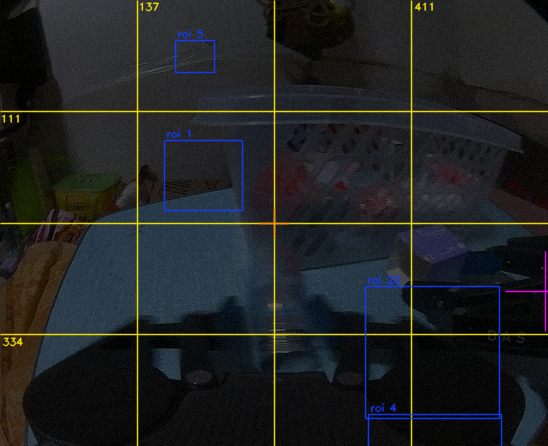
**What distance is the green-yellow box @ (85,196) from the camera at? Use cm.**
~69.9 centimetres

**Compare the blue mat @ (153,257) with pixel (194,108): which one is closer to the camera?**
the blue mat @ (153,257)

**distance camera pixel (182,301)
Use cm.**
~17.6 centimetres

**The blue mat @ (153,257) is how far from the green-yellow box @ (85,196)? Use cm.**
~74.5 centimetres

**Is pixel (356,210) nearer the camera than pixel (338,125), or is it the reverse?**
pixel (338,125)

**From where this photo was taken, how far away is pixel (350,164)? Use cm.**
~13.8 centimetres

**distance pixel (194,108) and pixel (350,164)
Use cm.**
~84.8 centimetres

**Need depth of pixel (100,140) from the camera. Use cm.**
~74.7 centimetres

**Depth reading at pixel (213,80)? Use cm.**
~74.6 centimetres

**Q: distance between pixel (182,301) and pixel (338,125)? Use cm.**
~15.5 centimetres

